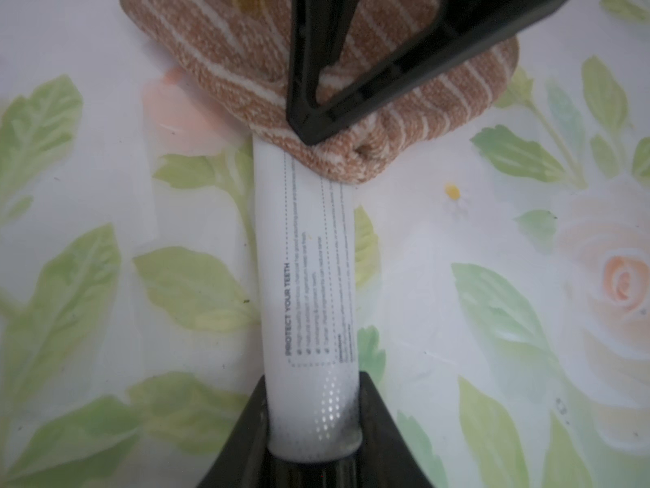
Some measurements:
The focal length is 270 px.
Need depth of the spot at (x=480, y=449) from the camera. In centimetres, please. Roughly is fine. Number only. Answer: 11
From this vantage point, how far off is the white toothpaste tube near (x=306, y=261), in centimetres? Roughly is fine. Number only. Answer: 9
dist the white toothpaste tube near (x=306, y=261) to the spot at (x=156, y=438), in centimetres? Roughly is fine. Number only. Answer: 7
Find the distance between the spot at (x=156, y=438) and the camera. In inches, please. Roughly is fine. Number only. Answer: 4
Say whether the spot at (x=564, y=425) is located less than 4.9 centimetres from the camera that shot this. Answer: nope
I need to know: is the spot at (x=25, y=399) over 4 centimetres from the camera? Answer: yep
